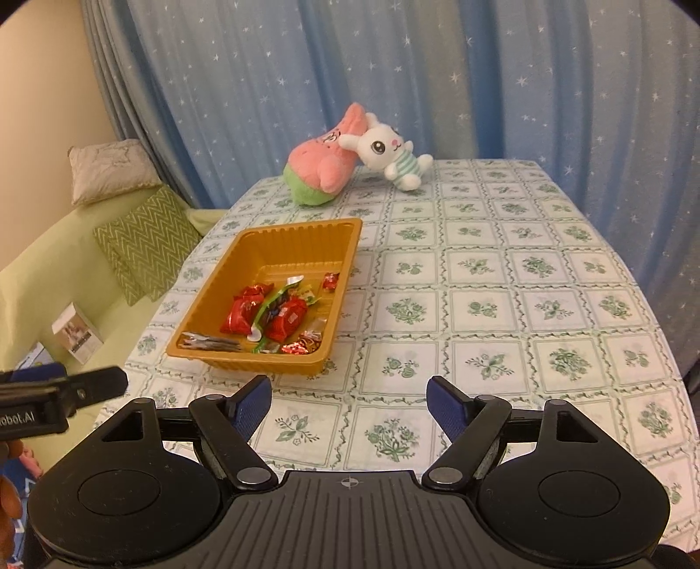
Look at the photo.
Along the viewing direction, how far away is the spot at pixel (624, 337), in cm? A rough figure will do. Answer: 31 cm
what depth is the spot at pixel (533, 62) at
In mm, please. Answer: 557 mm
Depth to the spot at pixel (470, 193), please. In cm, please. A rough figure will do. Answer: 62 cm
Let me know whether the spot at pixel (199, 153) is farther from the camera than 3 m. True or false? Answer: false
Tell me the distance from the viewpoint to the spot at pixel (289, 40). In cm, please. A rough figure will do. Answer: 77 cm
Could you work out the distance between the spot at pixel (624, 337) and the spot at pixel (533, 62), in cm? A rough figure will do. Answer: 70 cm
